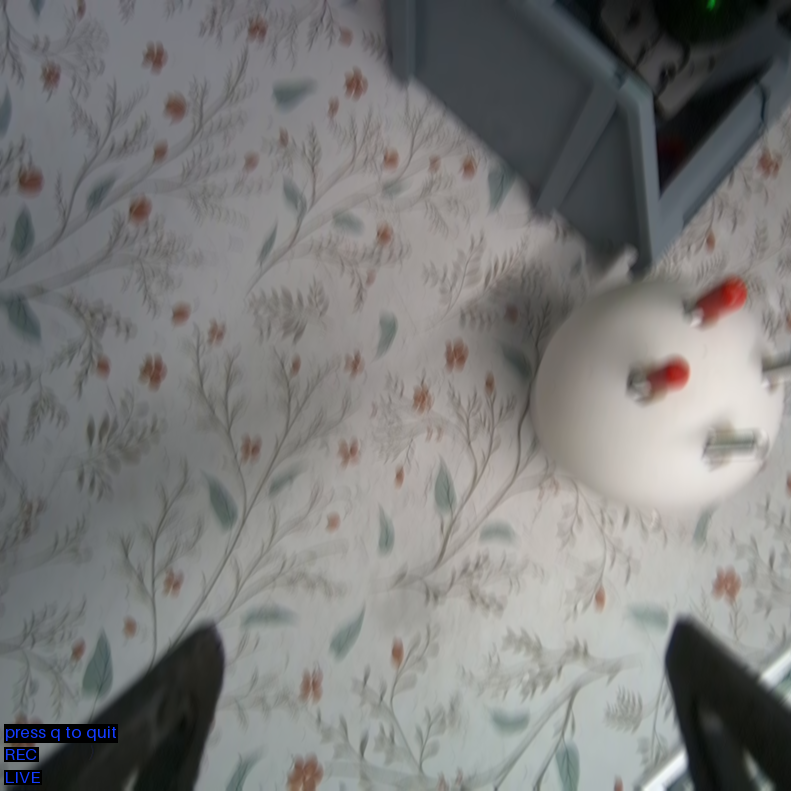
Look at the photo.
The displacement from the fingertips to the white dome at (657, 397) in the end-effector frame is 0.094 m to the right, 0.001 m up and 0.107 m forward.
